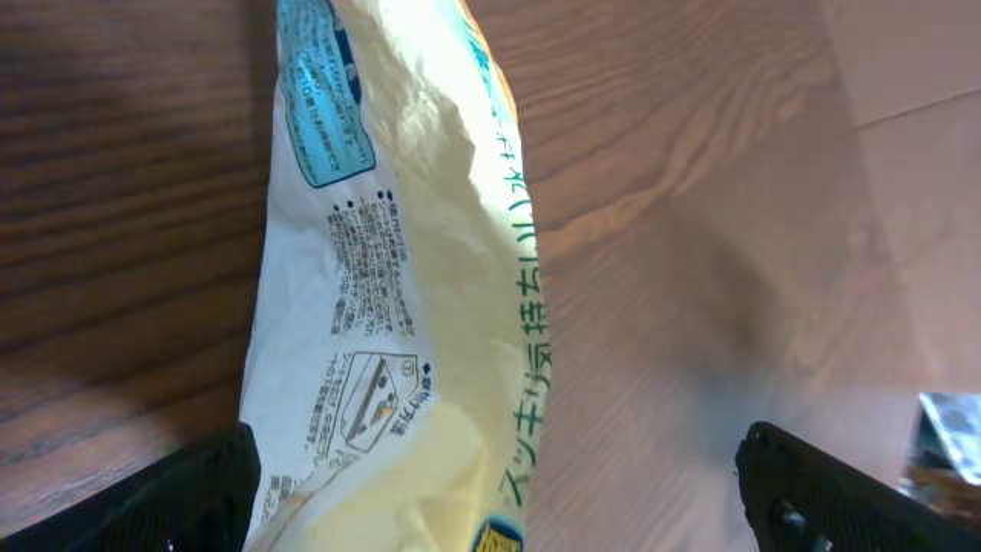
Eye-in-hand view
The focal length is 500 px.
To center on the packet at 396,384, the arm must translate left.
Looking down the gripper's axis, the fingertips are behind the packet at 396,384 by 1.9 cm.
